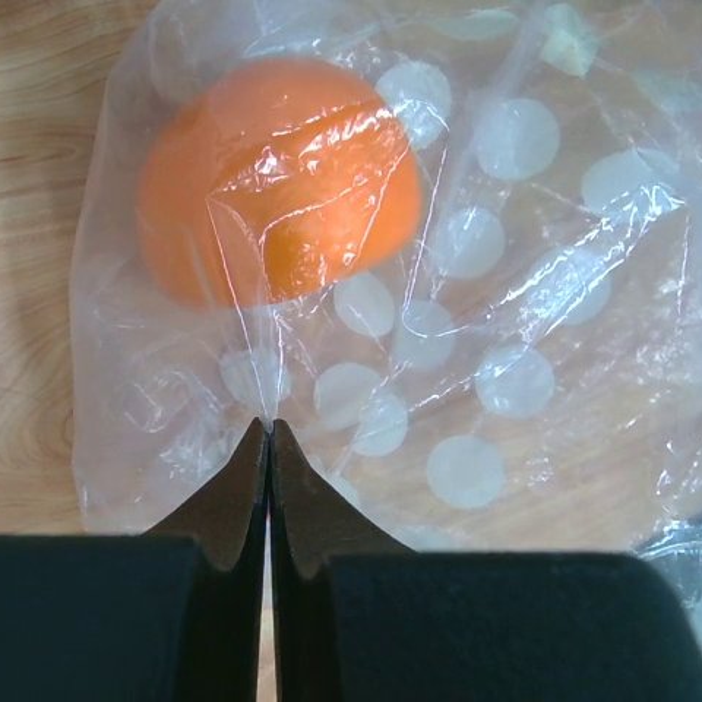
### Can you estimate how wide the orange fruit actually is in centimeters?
7.0

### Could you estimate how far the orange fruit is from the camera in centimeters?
13.2

